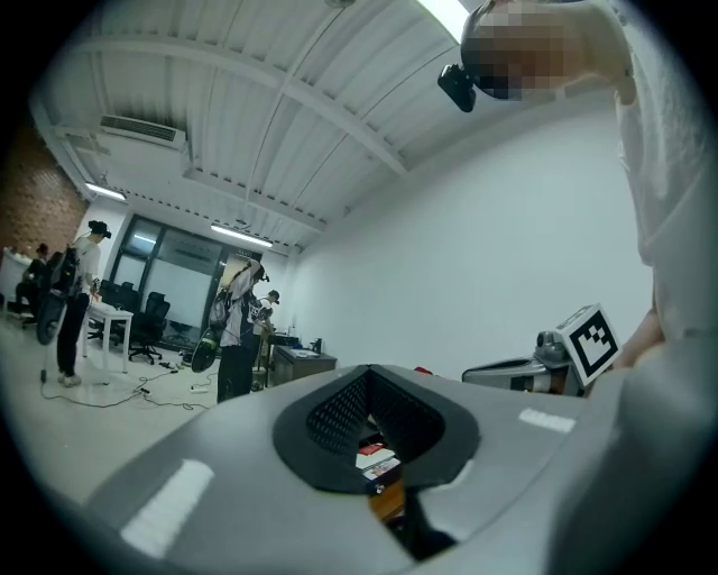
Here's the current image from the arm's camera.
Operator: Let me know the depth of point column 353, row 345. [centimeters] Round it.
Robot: 156
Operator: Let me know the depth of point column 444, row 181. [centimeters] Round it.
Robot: 122
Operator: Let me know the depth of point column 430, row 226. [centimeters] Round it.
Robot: 126
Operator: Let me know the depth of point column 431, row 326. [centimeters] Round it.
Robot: 107
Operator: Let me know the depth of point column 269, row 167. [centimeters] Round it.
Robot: 173
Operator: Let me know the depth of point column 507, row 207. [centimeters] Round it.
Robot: 82
